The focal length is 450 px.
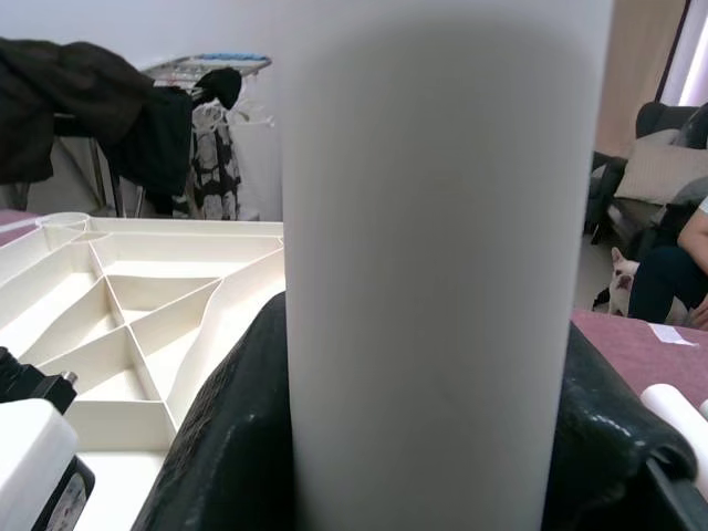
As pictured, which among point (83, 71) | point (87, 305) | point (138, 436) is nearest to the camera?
point (138, 436)

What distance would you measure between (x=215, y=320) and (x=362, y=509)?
30.4cm

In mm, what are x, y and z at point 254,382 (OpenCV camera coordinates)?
(-12, 16, 56)

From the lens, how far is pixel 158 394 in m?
0.25

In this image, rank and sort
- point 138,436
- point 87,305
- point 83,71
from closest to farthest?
point 138,436 → point 87,305 → point 83,71

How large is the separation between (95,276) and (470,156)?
0.46 m

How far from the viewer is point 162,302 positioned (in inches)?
15.04

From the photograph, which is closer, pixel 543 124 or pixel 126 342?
pixel 543 124

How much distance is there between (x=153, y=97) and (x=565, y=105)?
1.02 meters

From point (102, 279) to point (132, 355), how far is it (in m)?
0.09

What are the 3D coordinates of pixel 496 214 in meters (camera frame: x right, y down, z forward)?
(0.016, -0.005, 0.048)

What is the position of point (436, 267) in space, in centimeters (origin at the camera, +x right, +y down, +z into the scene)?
(0.9, 0.1, 5.0)

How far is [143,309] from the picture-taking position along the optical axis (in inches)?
14.86

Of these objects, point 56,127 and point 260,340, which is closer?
point 260,340

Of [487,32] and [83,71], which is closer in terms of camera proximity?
[487,32]

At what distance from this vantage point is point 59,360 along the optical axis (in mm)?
261

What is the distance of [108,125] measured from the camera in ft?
2.69

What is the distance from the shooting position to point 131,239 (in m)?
0.48

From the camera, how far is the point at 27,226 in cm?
56.7

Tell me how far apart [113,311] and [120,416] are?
0.13 metres

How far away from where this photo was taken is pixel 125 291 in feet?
1.22

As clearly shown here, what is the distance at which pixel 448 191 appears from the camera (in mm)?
47

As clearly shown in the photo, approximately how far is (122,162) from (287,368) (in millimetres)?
1005
